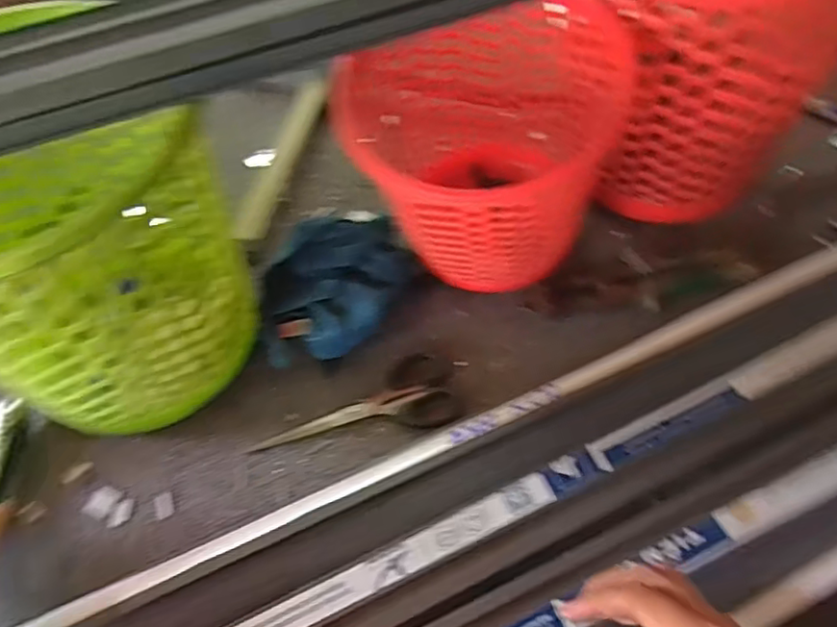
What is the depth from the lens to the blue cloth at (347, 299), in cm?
52.8
